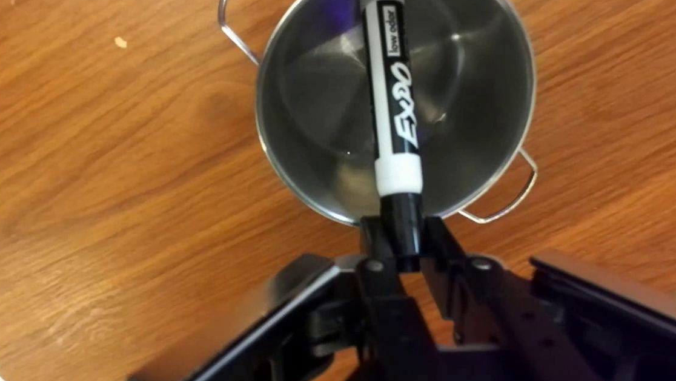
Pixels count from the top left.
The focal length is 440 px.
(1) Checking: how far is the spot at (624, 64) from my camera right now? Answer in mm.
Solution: Around 210 mm.
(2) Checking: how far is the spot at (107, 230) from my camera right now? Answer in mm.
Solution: Around 231 mm.
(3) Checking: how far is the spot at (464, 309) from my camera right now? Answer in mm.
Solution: Around 111 mm.
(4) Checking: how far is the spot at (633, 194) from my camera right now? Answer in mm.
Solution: Around 235 mm.
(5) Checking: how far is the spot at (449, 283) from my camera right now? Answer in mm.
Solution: Around 123 mm.
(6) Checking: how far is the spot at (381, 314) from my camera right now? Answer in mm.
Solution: Around 102 mm.
